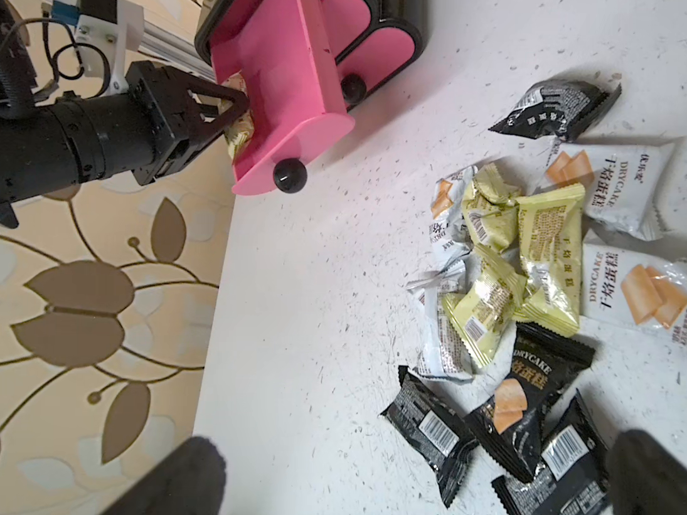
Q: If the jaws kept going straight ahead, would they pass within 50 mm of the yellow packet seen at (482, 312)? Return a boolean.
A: false
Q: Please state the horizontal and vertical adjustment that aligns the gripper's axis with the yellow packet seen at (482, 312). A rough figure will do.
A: right by 53 mm, then down by 100 mm
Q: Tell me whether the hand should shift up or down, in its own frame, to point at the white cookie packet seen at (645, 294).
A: down
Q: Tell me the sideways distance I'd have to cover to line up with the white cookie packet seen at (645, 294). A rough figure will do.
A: right by 127 mm
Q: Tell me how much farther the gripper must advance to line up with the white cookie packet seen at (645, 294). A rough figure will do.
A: 125 mm
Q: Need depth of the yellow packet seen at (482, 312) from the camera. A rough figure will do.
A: 302 mm
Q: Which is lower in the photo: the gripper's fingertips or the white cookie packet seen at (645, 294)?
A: the gripper's fingertips
